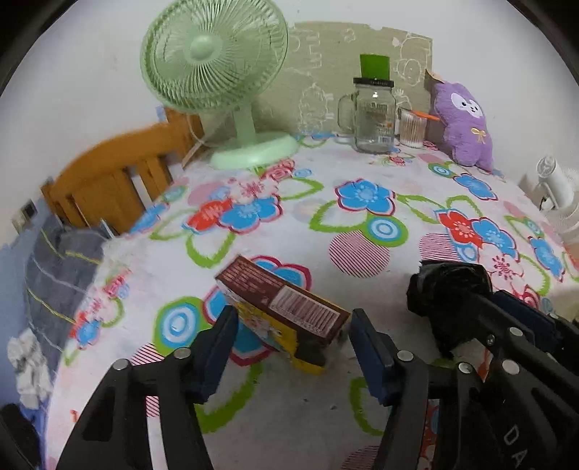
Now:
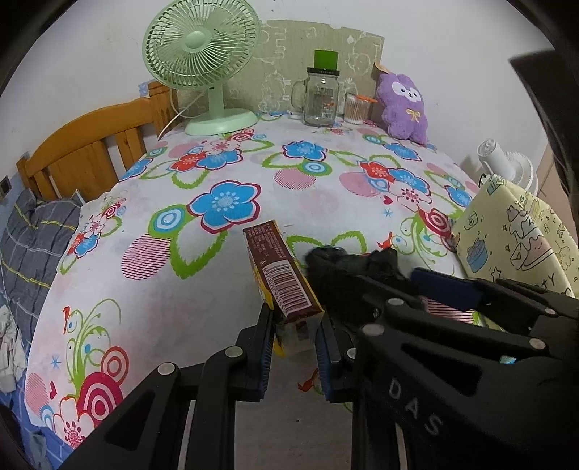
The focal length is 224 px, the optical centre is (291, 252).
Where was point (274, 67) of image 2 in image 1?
[311, 78]
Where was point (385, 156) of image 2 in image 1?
[461, 198]
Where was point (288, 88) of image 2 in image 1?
[332, 104]
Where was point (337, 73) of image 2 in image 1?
[391, 84]
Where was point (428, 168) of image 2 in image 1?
[507, 210]
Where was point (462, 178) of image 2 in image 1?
[537, 218]
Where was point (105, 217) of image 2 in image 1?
[107, 296]
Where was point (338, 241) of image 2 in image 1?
hidden
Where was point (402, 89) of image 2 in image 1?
[463, 103]
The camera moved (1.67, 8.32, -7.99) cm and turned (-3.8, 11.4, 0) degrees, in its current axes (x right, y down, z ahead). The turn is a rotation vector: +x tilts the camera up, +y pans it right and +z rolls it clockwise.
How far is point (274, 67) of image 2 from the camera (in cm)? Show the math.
In image 1: (311, 78)
Lens distortion: too large to triangulate
Depth ≈ 42.8 cm
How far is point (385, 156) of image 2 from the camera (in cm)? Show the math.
In image 1: (461, 198)
Lens distortion: too large to triangulate
Depth ≈ 35.5 cm
